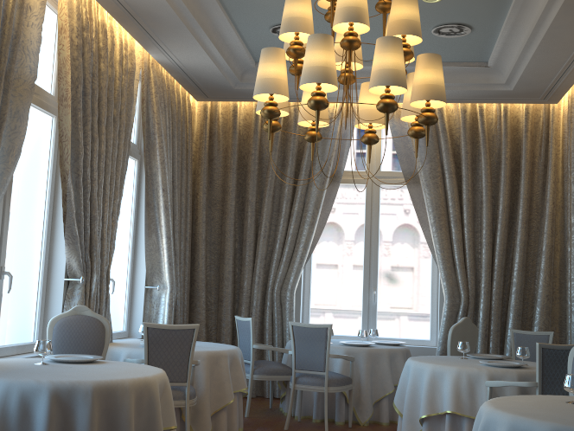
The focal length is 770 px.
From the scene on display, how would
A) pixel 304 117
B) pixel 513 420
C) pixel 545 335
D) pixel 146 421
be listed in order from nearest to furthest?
1. pixel 513 420
2. pixel 146 421
3. pixel 304 117
4. pixel 545 335

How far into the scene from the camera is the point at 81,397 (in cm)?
459

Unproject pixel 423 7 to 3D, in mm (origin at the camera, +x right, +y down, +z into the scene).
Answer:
(1374, -2098, 7687)

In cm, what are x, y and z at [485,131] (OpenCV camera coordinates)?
(267, -113, 1033)

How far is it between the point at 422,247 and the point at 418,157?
6959 millimetres

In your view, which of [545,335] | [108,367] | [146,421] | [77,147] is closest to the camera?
[146,421]

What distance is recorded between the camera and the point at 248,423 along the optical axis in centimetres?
829

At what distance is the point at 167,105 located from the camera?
9.46 metres

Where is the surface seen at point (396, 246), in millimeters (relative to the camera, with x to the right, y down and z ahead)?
(2434, 680, 17143)

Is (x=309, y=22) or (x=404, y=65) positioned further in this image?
(x=309, y=22)

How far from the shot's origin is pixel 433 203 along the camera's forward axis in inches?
402

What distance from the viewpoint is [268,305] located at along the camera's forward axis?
1040 centimetres

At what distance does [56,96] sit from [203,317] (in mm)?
4194

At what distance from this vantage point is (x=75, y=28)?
6982mm

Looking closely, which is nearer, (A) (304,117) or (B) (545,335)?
(A) (304,117)

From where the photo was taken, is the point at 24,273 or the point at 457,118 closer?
the point at 24,273

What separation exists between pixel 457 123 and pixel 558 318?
9.55 ft

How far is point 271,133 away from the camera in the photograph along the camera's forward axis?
231 inches

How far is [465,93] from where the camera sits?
32.6ft

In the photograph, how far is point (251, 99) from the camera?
419 inches

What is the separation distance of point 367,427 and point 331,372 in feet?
2.58

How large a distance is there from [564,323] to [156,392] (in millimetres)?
6828

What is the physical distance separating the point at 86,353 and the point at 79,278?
114 cm
